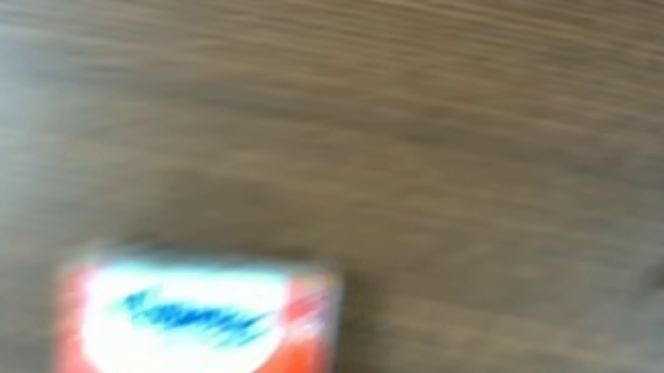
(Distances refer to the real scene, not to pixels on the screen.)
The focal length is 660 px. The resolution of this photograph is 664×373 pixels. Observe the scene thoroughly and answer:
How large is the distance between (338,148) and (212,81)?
3.3cm

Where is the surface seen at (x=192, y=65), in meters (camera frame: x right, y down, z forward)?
(-0.033, -0.028, 0.155)

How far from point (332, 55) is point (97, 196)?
0.211 feet

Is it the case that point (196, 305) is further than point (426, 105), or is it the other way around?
point (426, 105)

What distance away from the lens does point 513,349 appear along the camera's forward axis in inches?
6.24

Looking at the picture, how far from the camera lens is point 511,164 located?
0.16 metres

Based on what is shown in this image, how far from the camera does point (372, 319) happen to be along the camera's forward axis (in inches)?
6.18

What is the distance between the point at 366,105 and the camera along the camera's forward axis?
157mm

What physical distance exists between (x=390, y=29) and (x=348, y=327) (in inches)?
2.82

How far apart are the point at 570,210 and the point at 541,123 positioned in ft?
0.07

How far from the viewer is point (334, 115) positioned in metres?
0.16

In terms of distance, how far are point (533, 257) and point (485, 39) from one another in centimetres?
5.3

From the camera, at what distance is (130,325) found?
13.6cm

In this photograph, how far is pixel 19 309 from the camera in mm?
153

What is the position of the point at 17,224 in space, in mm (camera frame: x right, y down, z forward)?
(-75, 9, 153)

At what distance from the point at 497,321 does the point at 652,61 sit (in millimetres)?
72

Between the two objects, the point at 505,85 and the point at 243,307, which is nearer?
the point at 243,307

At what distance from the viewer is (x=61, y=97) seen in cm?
15.3

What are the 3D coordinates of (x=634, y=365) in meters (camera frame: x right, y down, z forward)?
(0.075, 0.044, 0.160)

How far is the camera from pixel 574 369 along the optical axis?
0.522 feet
